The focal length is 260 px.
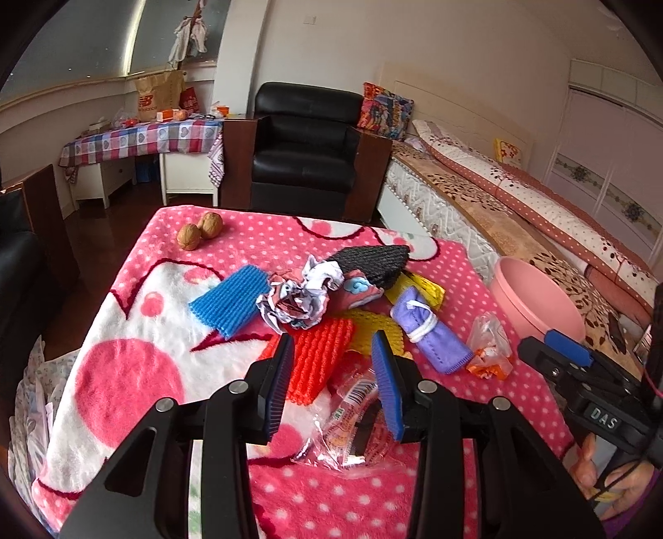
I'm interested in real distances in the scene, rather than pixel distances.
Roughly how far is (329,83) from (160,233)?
6.031 feet

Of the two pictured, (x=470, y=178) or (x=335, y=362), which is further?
(x=470, y=178)

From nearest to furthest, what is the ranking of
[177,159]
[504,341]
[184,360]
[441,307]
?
[184,360] < [504,341] < [441,307] < [177,159]

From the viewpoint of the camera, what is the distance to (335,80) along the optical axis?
1502 millimetres

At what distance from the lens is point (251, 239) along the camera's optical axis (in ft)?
1.098

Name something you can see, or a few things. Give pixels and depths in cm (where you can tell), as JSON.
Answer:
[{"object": "crumpled paper wad", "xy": [300, 297], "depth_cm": 20.8}, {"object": "black foam net", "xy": [373, 265]}, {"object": "clear snack wrapper", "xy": [356, 419]}, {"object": "blue foam net", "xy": [228, 300]}, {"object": "orange foam net", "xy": [321, 356]}]

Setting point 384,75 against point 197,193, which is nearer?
point 197,193

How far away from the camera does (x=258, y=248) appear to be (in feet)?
1.057

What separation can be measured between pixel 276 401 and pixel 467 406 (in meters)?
0.065

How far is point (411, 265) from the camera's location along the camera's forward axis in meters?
0.364

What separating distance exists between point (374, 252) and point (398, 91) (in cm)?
184.8

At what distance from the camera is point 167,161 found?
1.159 meters

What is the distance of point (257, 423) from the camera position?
64mm

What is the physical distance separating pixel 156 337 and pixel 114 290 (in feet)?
0.292

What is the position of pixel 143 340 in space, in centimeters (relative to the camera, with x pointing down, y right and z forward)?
(6.1, -17.2, 18.0)

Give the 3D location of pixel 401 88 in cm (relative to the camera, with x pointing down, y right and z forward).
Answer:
(-137.8, 51.7, 149.2)

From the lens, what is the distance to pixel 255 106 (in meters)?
1.441

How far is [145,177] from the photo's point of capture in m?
1.515
